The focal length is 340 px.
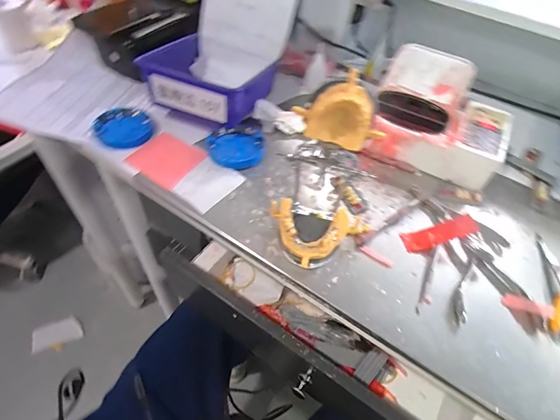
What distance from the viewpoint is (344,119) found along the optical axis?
33.6cm

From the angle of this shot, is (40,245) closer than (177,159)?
No

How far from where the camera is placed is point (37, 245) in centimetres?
127.7

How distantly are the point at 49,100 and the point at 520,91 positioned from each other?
875 millimetres

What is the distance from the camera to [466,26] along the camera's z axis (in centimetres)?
66.2

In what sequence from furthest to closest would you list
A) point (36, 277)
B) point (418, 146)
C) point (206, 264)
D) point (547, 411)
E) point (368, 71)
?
point (36, 277) → point (368, 71) → point (206, 264) → point (418, 146) → point (547, 411)

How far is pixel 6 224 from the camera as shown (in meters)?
1.336

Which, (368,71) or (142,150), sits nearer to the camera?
(142,150)

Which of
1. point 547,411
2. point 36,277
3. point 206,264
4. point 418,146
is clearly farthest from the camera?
point 36,277

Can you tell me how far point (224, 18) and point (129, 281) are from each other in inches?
39.40

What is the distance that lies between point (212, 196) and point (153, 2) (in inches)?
18.59

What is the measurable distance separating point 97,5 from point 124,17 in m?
0.043

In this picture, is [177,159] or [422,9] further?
[422,9]

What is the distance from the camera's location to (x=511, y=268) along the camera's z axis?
1.238 feet

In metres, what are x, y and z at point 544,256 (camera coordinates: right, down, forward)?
(0.315, 0.055, 0.401)

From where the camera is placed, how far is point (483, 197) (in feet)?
1.495

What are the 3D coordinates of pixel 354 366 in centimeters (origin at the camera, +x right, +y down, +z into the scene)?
(10.2, 21.1, 45.8)

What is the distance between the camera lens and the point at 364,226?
1.320 ft

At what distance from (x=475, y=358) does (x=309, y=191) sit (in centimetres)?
24.6

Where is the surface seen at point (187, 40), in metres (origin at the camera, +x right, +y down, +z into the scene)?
(-0.149, -0.272, 0.545)

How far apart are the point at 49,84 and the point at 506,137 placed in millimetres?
666

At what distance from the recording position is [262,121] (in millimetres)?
510

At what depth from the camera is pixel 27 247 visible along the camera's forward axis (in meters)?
1.266
